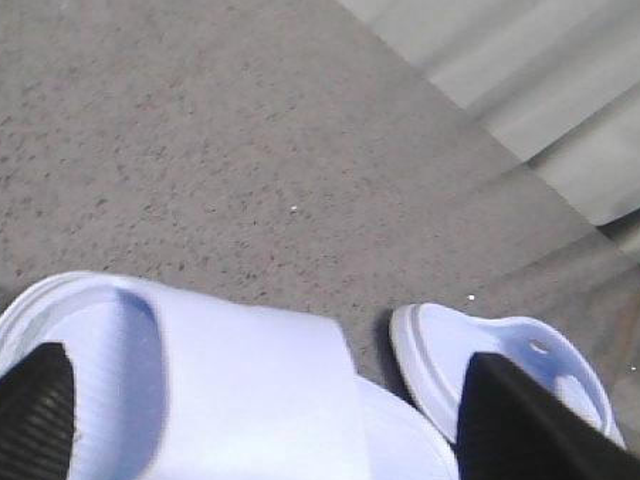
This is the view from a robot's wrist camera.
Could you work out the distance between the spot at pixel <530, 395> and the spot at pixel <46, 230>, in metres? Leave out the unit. 0.209
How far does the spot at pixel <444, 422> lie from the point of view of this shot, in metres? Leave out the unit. 0.373
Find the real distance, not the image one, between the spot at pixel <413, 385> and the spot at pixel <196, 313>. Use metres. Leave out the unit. 0.168
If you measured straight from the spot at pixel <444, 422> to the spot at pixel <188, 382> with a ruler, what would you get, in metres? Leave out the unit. 0.194
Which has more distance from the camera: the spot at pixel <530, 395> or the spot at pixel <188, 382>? spot at pixel <188, 382>
